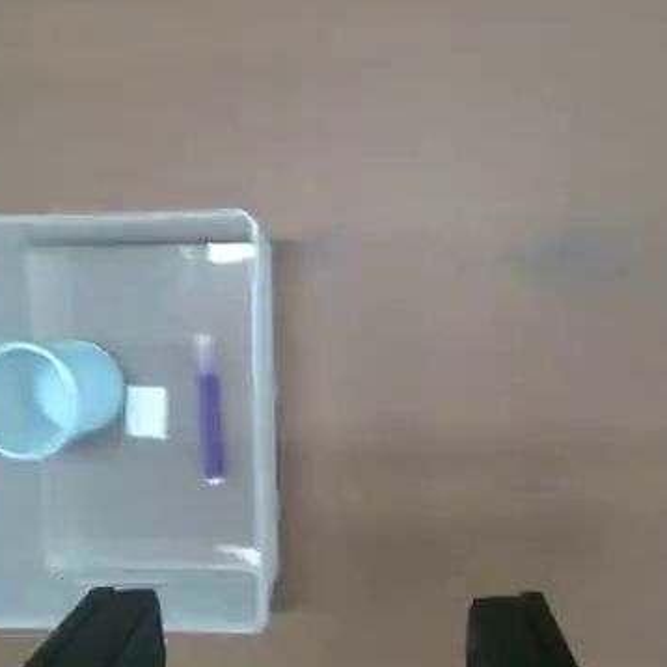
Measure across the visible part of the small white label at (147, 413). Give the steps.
Real span ≈ 4.5 cm
Endpoints: (147, 386), (147, 436)
Apparent span = 436 − 386 = 50 px
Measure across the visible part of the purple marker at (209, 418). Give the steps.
Real span ≈ 13.3 cm
Endpoints: (204, 334), (214, 482)
Apparent span = √((214 − 204)² + (482 − 334)²) = 148 px
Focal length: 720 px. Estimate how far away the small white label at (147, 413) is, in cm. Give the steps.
Distance = focal length × real span / apparent span = 720 × 4.5 / 50 = 64.8 cm
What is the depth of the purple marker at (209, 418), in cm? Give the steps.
Distance = focal length × real span / apparent span = 720 × 13.3 / 148 = 64.7 cm
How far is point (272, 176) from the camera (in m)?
0.624
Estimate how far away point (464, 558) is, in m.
0.645
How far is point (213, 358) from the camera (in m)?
0.639
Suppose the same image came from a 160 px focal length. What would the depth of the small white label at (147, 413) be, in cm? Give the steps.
Distance = focal length × real span / apparent span = 160 × 4.5 / 50 = 14.4 cm
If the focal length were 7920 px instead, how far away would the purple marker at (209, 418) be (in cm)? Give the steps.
Distance = focal length × real span / apparent span = 7920 × 13.3 / 148 = 711.7 cm
